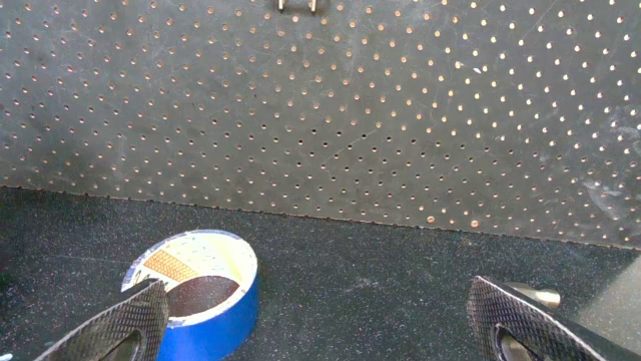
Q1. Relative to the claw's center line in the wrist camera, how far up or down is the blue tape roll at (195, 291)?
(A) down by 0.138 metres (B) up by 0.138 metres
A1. (A) down by 0.138 metres

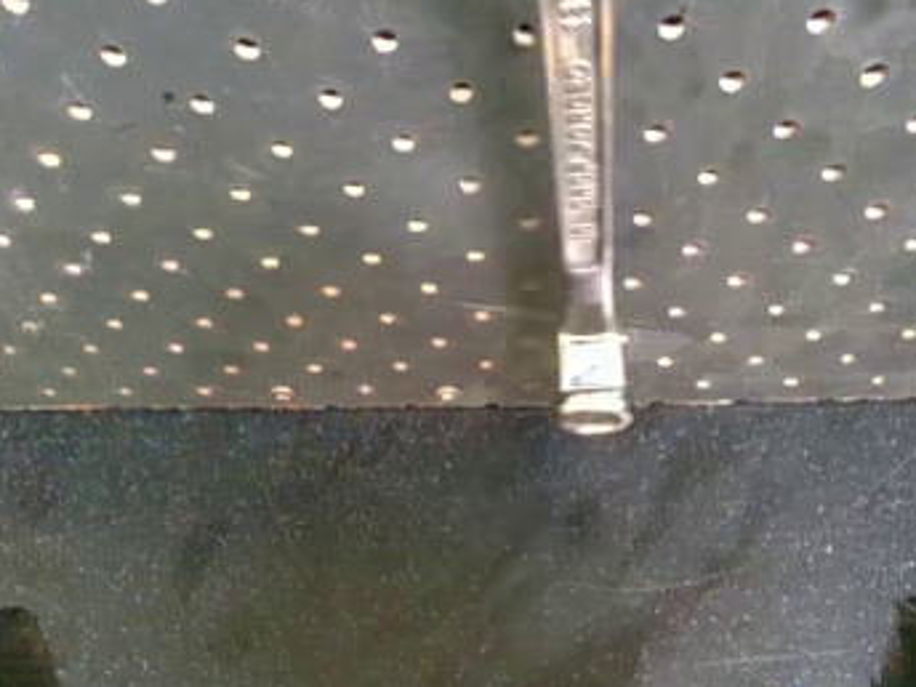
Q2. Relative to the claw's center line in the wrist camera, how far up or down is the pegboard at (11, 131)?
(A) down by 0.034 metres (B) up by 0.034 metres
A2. (B) up by 0.034 metres

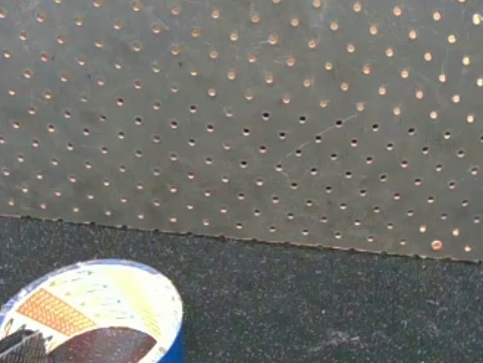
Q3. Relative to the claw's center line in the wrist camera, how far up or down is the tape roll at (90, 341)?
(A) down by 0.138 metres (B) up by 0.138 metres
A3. (A) down by 0.138 metres

